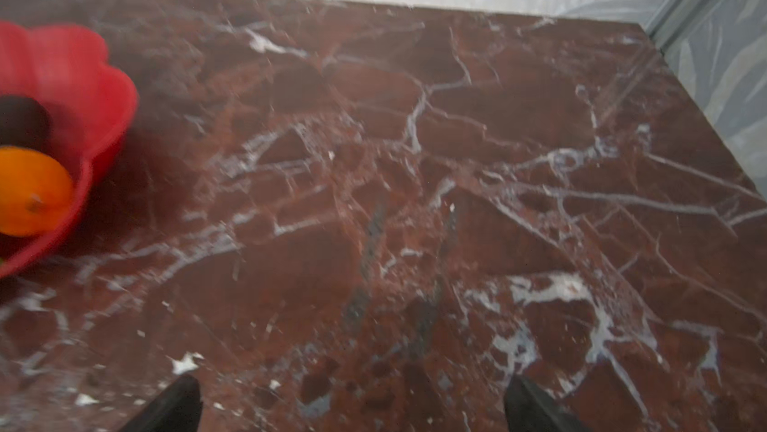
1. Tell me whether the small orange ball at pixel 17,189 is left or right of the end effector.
Left.
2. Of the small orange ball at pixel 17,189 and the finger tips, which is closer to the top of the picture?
The small orange ball at pixel 17,189.
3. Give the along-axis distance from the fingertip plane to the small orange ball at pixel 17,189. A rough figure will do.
11 centimeters.
